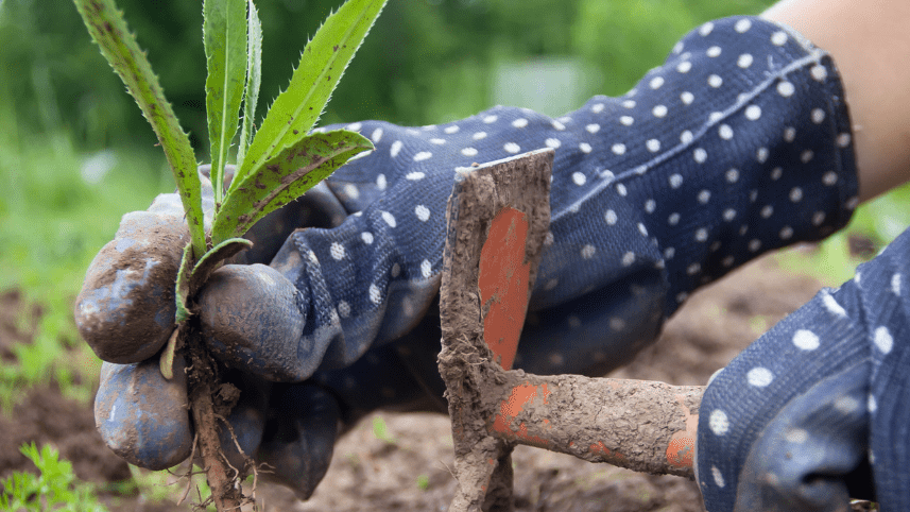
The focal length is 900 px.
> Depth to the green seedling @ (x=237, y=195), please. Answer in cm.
21.1
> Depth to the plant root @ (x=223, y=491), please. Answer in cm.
23.6
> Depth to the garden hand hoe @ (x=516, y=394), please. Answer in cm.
23.0
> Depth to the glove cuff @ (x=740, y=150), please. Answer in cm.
29.3
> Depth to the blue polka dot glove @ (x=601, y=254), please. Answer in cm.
27.6
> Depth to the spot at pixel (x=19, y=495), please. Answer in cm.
27.8
